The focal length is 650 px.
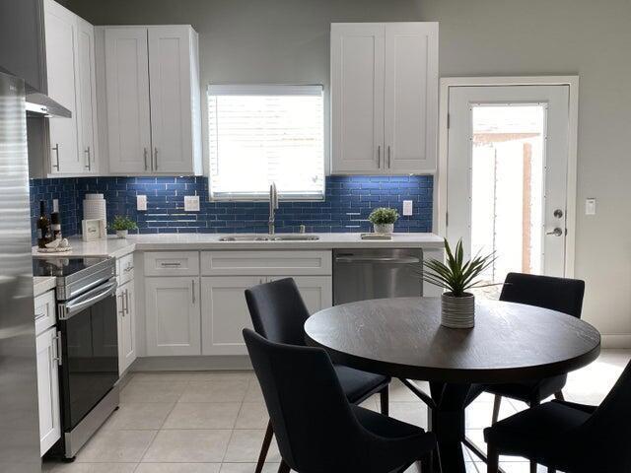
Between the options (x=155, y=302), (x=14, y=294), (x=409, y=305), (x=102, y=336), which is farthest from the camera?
(x=155, y=302)

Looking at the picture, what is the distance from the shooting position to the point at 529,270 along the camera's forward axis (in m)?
4.84

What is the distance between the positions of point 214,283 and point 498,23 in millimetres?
2741

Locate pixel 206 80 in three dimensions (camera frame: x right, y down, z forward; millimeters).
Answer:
(-800, -1148, 4770)

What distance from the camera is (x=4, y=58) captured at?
288 centimetres

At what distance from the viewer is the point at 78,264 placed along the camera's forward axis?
11.0ft

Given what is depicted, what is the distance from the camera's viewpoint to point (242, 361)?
4477 millimetres

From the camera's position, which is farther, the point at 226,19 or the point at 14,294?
the point at 226,19

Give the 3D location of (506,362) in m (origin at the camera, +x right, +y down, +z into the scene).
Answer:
(0.60, 0.39, 2.03)

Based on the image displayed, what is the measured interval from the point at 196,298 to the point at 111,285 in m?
0.78

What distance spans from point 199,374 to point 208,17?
8.39 feet

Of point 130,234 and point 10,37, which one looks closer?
point 10,37

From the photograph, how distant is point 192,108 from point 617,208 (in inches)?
125

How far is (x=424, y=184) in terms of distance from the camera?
15.8ft

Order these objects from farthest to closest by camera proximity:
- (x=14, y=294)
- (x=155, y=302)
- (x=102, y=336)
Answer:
(x=155, y=302)
(x=102, y=336)
(x=14, y=294)

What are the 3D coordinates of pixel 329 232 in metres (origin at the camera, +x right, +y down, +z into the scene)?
(0.11, -0.03, 4.88)

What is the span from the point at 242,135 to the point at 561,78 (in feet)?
7.74

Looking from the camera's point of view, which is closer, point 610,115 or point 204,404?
point 204,404

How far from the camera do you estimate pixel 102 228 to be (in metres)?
4.46

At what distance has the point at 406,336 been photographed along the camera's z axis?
2355 millimetres

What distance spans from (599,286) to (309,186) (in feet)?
7.55

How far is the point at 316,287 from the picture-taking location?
14.1ft

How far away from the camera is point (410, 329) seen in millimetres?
2459
